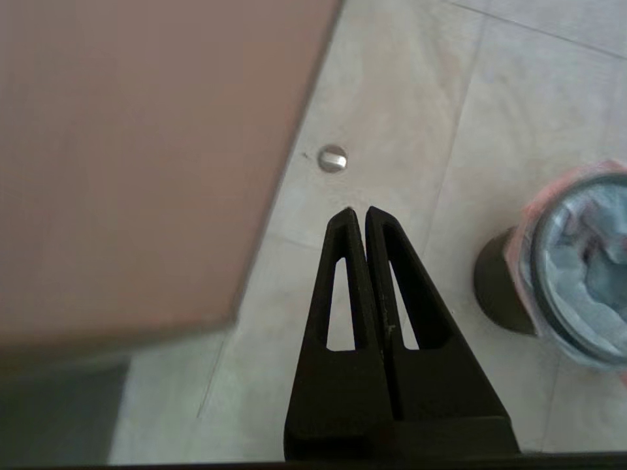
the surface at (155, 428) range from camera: 0.75 meters
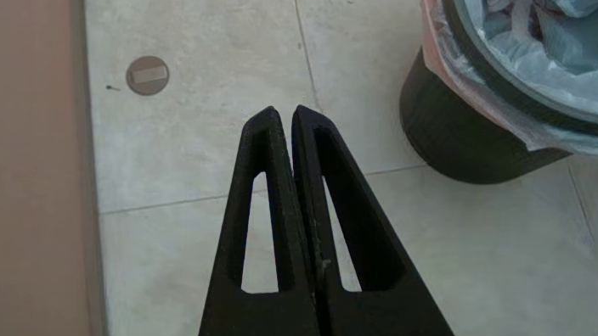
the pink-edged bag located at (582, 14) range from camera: 0.63 meters
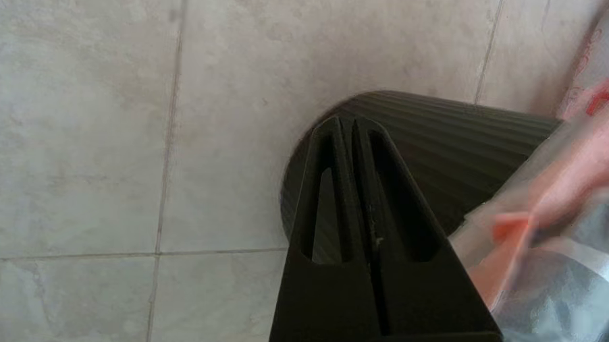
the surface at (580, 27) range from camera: 0.47 meters
